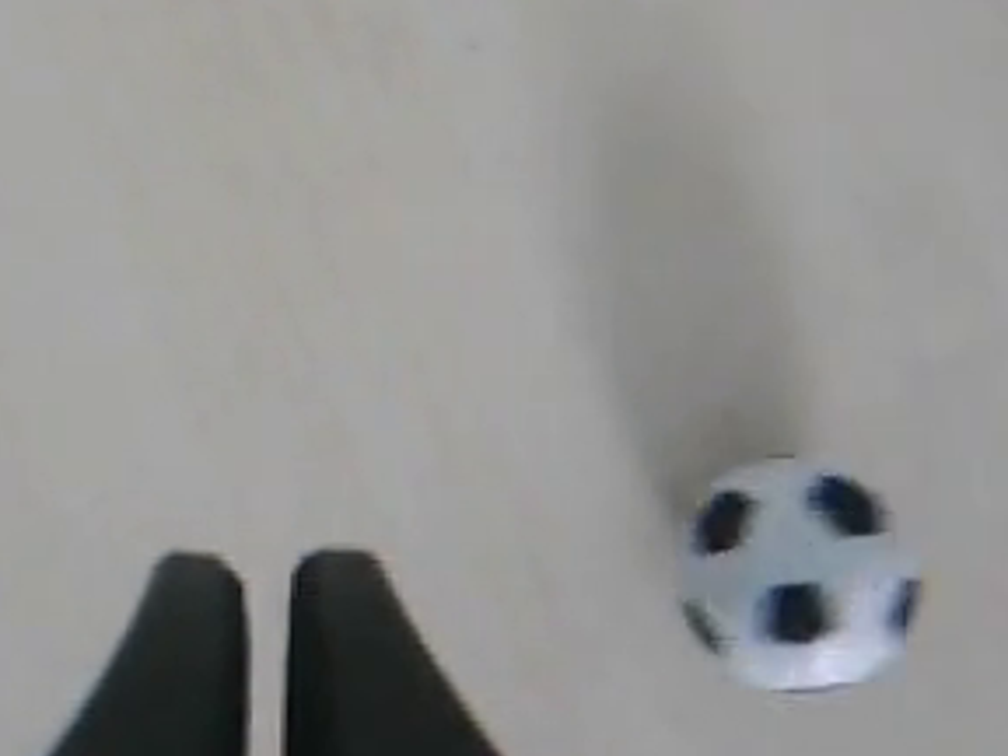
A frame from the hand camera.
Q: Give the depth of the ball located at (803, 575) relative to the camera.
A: Its depth is about 0.267m.
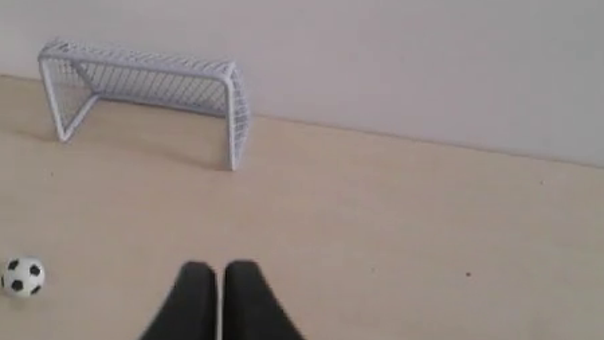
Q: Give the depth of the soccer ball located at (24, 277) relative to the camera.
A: Its depth is about 0.558m.
